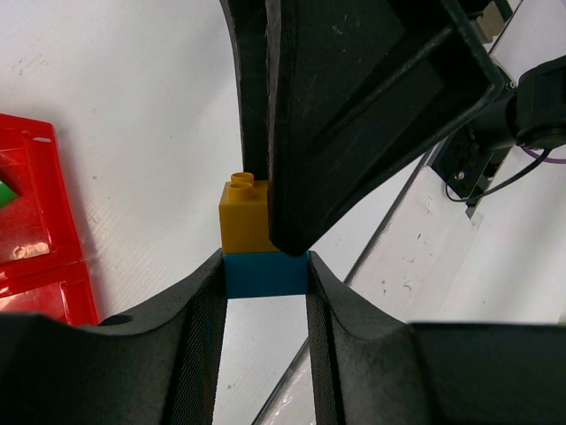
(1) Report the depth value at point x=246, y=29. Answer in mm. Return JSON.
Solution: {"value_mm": 127}
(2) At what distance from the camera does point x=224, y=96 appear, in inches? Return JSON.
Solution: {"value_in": 14.5}
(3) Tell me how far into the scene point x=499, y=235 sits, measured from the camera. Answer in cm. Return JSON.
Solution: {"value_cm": 51.4}
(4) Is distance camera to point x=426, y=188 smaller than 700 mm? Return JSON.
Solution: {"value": true}
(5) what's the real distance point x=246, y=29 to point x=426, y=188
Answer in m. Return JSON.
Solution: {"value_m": 0.383}
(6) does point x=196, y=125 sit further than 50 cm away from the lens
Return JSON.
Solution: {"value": false}
